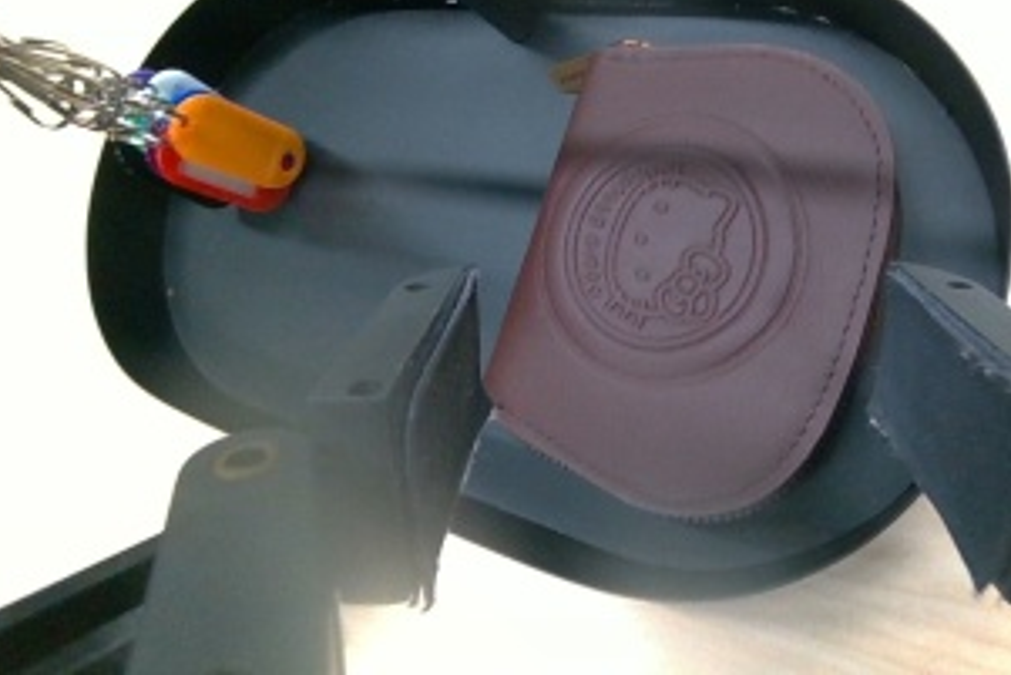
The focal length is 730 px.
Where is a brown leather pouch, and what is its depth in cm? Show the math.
Position in the image: (690, 313)
Edges: (628, 499), (775, 49)
Size in pixels = √((775 − 628)² + (499 − 49)²) = 473 px
True size ≈ 10.6 cm
Distance from the camera = focal length × true size / size in pixels = 730 × 10.6 / 473 = 16.4 cm
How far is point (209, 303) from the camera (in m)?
0.267
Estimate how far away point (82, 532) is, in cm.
26.9
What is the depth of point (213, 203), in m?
0.251
